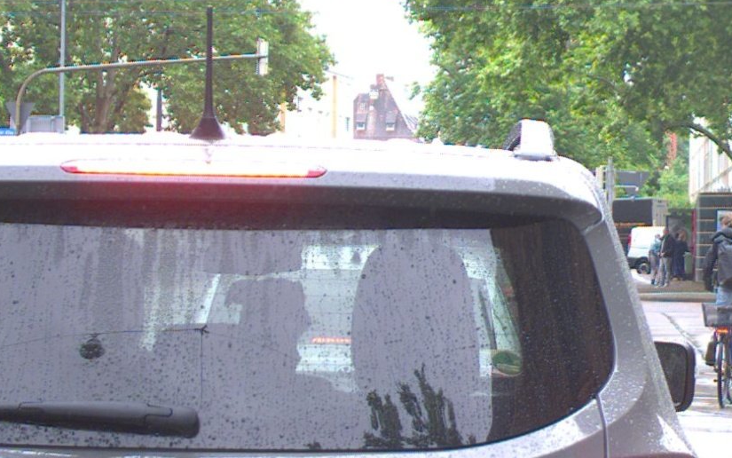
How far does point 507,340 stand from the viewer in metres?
4.47

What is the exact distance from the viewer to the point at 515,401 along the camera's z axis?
14.5ft

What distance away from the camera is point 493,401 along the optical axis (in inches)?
173

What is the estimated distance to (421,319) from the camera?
4.45 meters

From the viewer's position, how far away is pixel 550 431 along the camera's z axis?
14.5ft

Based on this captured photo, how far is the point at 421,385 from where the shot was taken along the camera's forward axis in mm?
4563

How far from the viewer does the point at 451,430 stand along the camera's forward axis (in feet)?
14.3

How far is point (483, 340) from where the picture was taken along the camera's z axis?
446 cm
